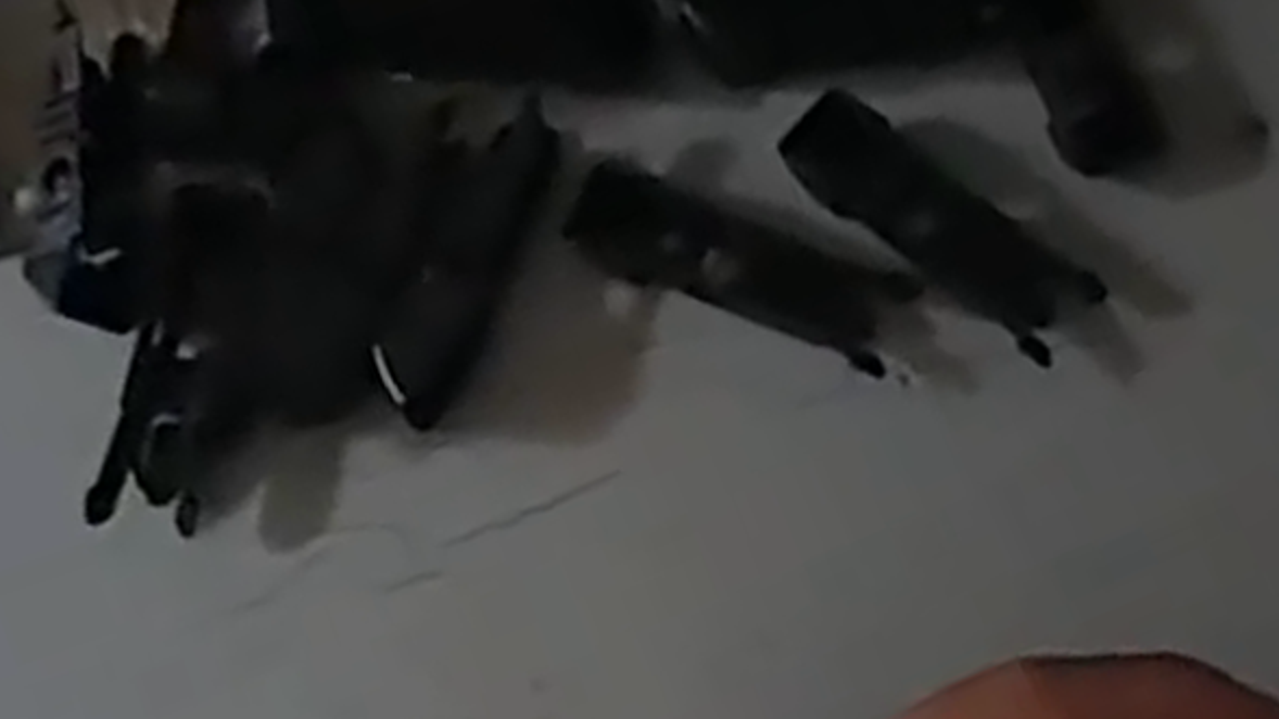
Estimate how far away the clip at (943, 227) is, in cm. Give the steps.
Endpoints: (797, 119), (1058, 315)
True size ≈ 6.4 cm
Apparent size = √((1058 − 797)² + (315 − 119)²) = 326 px
Focal length ≈ 1720 px
Distance from the camera = focal length × true size / apparent size = 1720 × 6.4 / 326 = 33.8 cm
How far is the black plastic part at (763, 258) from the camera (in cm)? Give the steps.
Endpoints: (572, 201), (877, 322)
True size ≈ 6.4 cm
Apparent size = √((877 − 572)² + (322 − 201)²) = 328 px
Distance from the camera = focal length × true size / apparent size = 1720 × 6.4 / 328 = 33.6 cm
